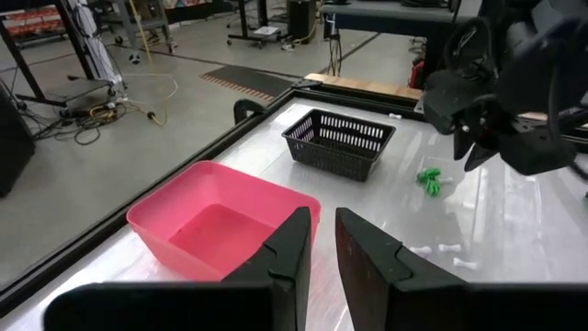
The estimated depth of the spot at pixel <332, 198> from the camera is 0.43 m.
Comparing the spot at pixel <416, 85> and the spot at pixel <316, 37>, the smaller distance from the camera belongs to the spot at pixel <416, 85>.
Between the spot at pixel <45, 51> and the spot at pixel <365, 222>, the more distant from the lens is the spot at pixel <45, 51>.
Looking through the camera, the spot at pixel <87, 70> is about 2.97 m away.
